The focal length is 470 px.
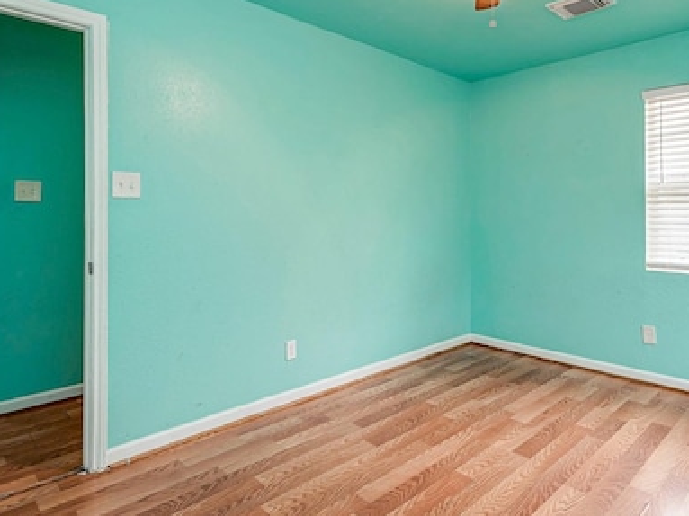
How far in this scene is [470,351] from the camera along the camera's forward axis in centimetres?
417

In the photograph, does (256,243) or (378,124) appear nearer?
(256,243)

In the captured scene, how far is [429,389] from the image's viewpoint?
333 centimetres

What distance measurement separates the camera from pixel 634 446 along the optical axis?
2456 mm

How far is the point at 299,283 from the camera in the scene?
3.14 m

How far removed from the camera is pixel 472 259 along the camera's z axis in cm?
437

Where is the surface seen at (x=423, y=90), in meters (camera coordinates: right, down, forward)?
(0.68, -1.43, 3.81)

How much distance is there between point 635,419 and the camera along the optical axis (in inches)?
108

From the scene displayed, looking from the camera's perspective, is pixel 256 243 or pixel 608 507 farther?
pixel 256 243

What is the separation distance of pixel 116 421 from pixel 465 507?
1.69m

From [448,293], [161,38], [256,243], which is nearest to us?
[161,38]

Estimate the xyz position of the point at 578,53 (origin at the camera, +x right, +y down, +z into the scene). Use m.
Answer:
(1.81, -1.58, 3.32)

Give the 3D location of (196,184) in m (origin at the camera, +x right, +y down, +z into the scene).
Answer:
(-0.80, -0.42, 2.65)

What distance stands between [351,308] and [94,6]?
2.35 meters

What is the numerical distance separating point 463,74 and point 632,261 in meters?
2.10

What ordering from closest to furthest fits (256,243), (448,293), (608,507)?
(608,507), (256,243), (448,293)

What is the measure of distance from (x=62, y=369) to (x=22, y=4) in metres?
2.31

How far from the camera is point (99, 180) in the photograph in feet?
7.63

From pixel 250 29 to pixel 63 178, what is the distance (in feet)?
5.43

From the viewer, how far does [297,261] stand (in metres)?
3.12

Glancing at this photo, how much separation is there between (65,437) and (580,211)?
3681mm

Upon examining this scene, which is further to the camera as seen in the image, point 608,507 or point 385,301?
point 385,301

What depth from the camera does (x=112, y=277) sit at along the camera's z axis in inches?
95.5
